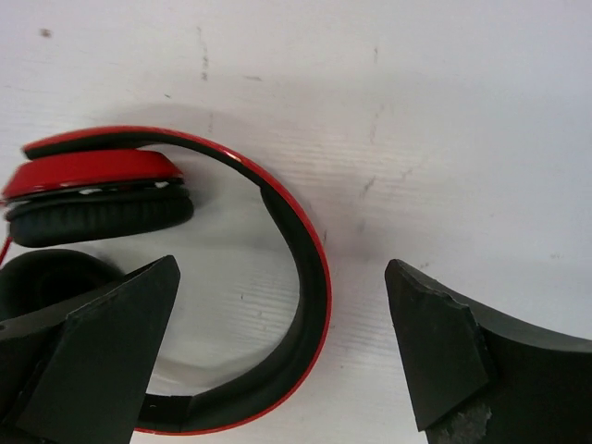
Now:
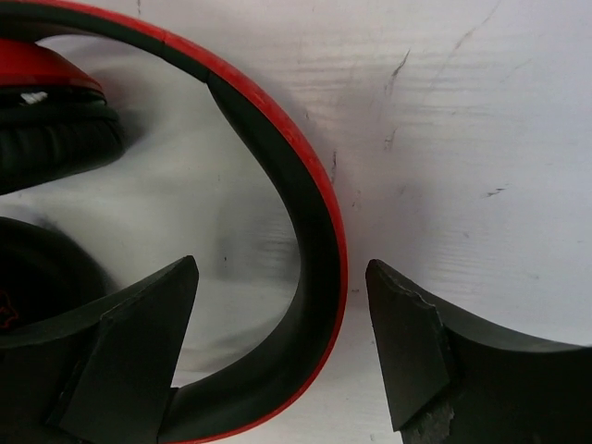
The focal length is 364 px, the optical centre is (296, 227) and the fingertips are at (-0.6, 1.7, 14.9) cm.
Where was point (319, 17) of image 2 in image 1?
[323, 150]
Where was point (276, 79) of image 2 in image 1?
[293, 182]
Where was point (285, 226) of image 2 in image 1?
[287, 277]
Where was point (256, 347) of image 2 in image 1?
[258, 364]
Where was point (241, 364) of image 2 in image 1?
[247, 375]
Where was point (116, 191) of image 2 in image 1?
[168, 243]
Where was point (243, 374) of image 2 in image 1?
[249, 381]
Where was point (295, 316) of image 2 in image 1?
[295, 333]
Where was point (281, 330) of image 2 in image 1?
[281, 347]
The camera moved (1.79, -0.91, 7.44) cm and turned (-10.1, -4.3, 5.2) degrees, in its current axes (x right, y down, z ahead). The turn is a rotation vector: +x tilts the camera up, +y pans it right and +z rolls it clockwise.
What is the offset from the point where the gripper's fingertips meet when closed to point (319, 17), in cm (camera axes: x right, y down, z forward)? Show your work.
In image 1: (323, 150)
Lens distortion: small
With the camera's turn undone = (323, 150) rotated by (10.1, 4.3, -5.2) degrees = (342, 75)
Disparity in y = 75 − 17 = 58 px
Pixels from centre = 75 − 227 = -152 px
Depth = (focal length × move down − pixels from centre × move ahead) ÷ disparity = (364 × (-0.91) − (-152) × 7.44) ÷ 58 = (-331.24 − (-1130.88)) ÷ 58 = 799.64 ÷ 58 = 13.8 cm
Right of the camera = (x − centre x) × depth ÷ focal length = (319 − 296) × 13.8 ÷ 364 = 0.9 cm
Down from the camera = (y − centre y) × depth ÷ focal length = (17 − 227) × 13.8 ÷ 364 = -8.0 cm
Offset = (right, down, depth) − fingertips = (0.9, -8.0, 13.8) − (-0.6, 1.7, 14.9) = (1.5, -9.7, -1.1) cm
Between the fingers? no
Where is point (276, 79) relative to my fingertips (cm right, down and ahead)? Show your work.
In image 1: (293, 182)
Lens distortion: small
With the camera's turn undone = (293, 182) rotated by (10.1, 4.3, -5.2) degrees = (314, 114)
Disparity in x = 314 − 276 = 38 px
Pixels from centre = 314 − 296 = 18 px
Depth = (focal length × move right − pixels from centre × move ahead) ÷ disparity = (364 × 1.79 − 18 × 7.44) ÷ 38 = (651.56 − 133.92) ÷ 38 = 517.64 ÷ 38 = 13.6 cm
Right of the camera = (x − centre x) × depth ÷ focal length = (276 − 296) × 13.6 ÷ 364 = -0.7 cm
Down from the camera = (y − centre y) × depth ÷ focal length = (79 − 227) × 13.6 ÷ 364 = -5.5 cm
Offset = (right, down, depth) − fingertips = (-0.7, -5.5, 13.6) − (-0.6, 1.7, 14.9) = (-0.1, -7.2, -1.3) cm
Between the fingers? no
